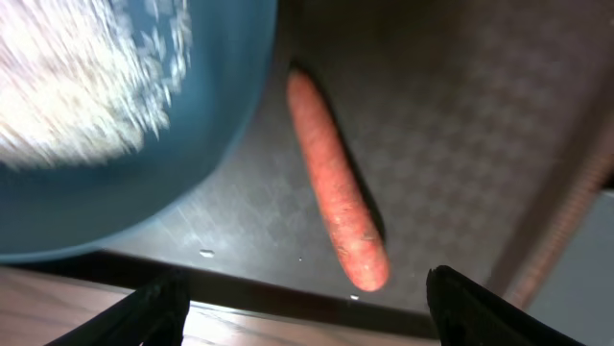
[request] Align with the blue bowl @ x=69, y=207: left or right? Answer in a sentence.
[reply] With the gripper as reference, the blue bowl sits to the left.
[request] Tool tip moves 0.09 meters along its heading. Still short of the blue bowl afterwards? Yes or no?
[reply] No
